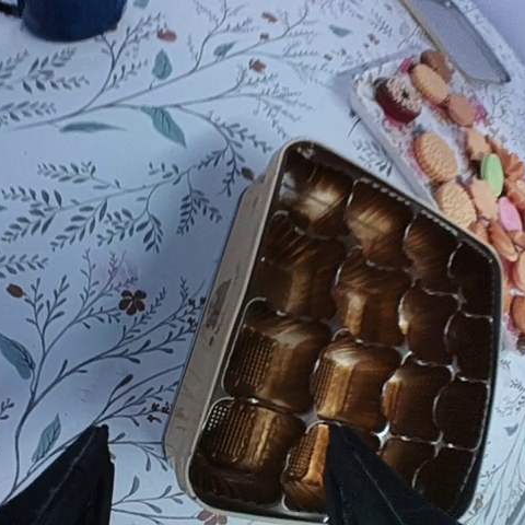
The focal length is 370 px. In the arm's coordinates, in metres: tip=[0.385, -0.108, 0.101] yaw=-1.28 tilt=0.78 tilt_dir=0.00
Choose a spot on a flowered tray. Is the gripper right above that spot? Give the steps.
Flowered tray: at (397, 136)
Spot straight below the gripper: (186, 422)
Error right in the picture ≈ 0.189 m
Error up in the picture ≈ 0.206 m
Picture right, in the arm's axes = (cos(yaw), sin(yaw)) = (cos(-1.28), sin(-1.28)) = (0.287, -0.958)
Picture up, in the arm's axes = (-sin(yaw), cos(yaw)) = (0.958, 0.287)
Move = error right × picture right + error up × picture up = 0.189 × (0.287, -0.958) + 0.206 × (0.958, 0.287) = (0.252, -0.122) m
New position = tip + move = (0.385, -0.108) + (0.252, -0.122) = (0.637, -0.230) m
Length of the move = √(0.252² + (-0.122)²) = 0.280 m
Lined up (within 0.02 m)? 0.280 ≥ 0.02, so no
